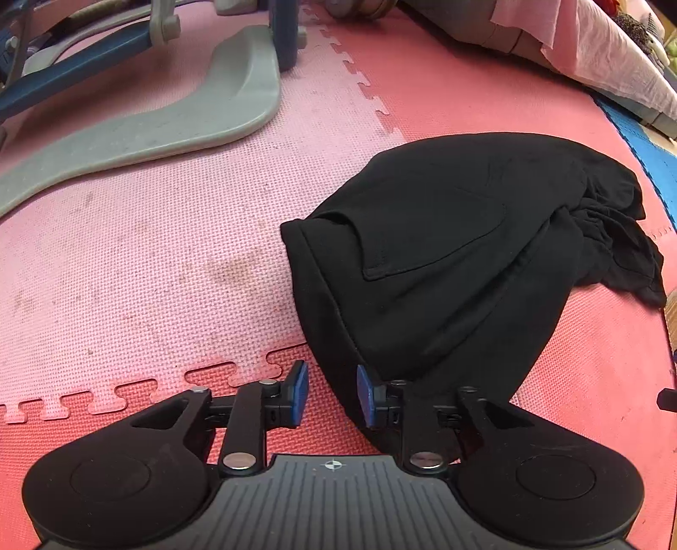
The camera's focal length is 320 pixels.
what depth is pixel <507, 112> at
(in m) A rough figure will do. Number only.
0.43
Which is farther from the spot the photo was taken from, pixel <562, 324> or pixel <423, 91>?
pixel <423, 91>
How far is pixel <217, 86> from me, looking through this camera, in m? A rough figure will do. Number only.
0.34
